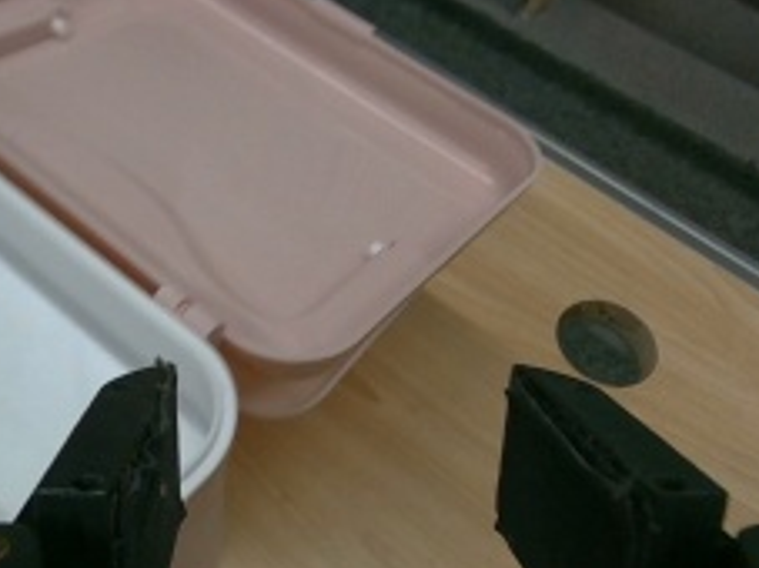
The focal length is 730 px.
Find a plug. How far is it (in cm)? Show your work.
Position in the image: (603, 339)
Endpoints: (560, 344), (653, 344)
Size in the image = 653 - 560 = 93 px
Real size ≈ 4.6 cm
Depth = focal length · real size / size in the image = 730 · 4.6 / 93 = 36.1 cm
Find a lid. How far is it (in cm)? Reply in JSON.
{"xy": [208, 138], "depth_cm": 27.9}
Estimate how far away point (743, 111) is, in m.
1.309
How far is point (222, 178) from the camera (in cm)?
26.8
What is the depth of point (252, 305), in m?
0.232
